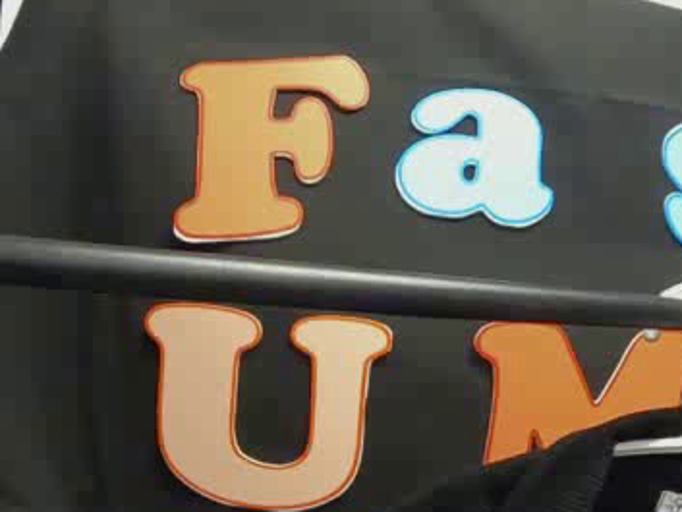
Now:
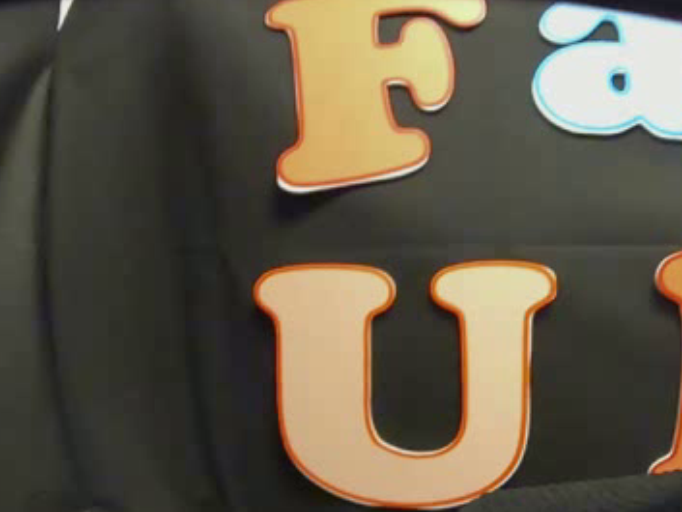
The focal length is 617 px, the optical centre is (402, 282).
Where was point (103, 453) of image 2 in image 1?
[7, 446]
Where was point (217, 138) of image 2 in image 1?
[126, 184]
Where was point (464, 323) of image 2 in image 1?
[315, 364]
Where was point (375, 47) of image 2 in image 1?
[270, 120]
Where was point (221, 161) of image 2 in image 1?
[127, 205]
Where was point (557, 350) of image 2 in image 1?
[390, 392]
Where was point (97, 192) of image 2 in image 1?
[19, 220]
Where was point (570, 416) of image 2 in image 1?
[396, 445]
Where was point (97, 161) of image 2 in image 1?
[22, 192]
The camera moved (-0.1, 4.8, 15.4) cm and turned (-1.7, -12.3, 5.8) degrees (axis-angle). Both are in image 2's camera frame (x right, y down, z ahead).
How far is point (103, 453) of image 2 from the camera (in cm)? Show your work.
Match in image 1: (7, 446)
Lens distortion: too large to triangulate
Estimated depth: about 62.9 cm
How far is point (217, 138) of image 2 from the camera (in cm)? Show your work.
Match in image 1: (126, 184)
Lens distortion: too large to triangulate
Estimated depth: about 69.6 cm
